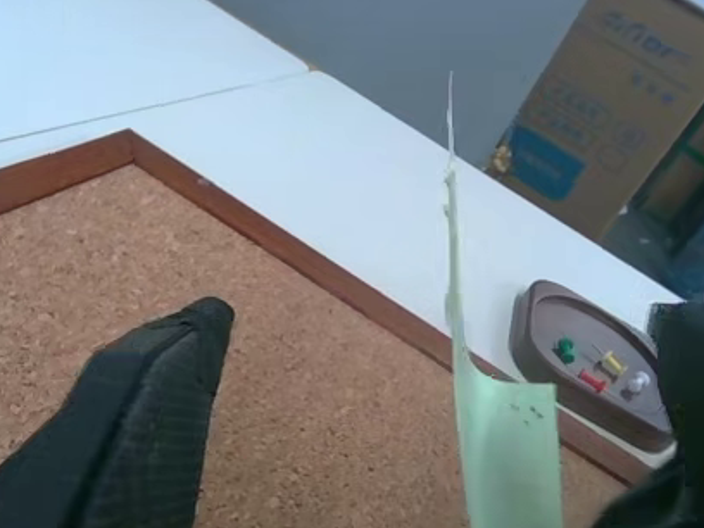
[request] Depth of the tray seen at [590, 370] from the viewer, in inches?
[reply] It's roughly 12.5 inches from the lens.
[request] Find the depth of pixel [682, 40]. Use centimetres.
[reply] The depth is 118.5 centimetres.
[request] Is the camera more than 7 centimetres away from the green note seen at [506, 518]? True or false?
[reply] true
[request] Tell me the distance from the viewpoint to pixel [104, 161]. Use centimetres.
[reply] I'd say 27.4 centimetres.
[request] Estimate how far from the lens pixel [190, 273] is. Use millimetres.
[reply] Depth: 244 millimetres.
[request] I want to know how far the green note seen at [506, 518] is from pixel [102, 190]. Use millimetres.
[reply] I'd say 207 millimetres.
